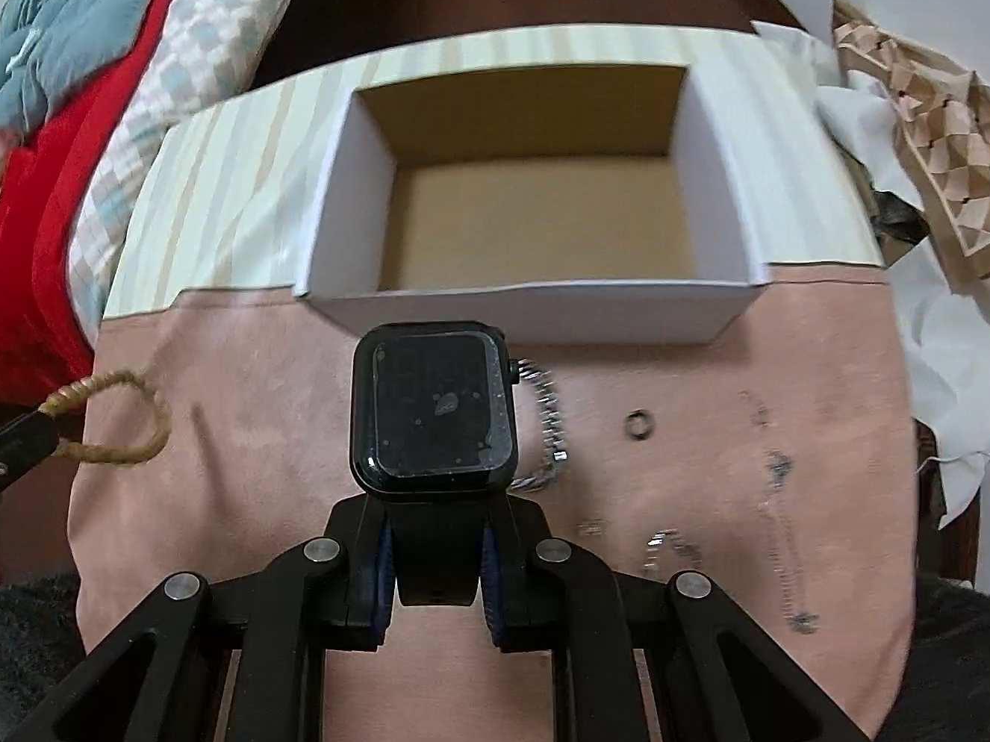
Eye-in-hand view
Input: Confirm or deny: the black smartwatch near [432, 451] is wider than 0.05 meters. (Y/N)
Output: N.
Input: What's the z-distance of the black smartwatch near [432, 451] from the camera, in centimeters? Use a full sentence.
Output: The distance from the camera to the black smartwatch near [432, 451] is 7.7 centimeters.
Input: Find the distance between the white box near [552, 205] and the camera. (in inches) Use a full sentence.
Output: The white box near [552, 205] has a depth from the camera of 9.4 inches.
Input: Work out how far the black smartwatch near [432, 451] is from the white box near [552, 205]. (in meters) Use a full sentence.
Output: distance from the black smartwatch near [432, 451] to the white box near [552, 205] is roughly 0.198 meters
